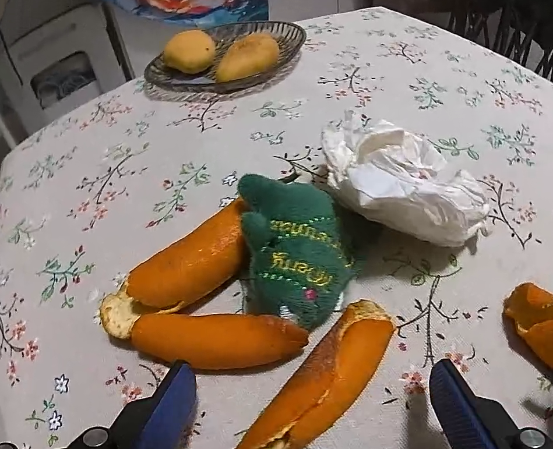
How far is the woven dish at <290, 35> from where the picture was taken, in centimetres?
32.6 cm

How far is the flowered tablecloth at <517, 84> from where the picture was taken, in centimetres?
25.9 cm

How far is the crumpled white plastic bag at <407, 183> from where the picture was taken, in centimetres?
12.3 cm

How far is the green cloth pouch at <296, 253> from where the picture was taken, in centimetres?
13.3 cm

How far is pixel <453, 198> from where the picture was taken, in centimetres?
13.9 cm

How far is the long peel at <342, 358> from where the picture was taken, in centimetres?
11.2 cm

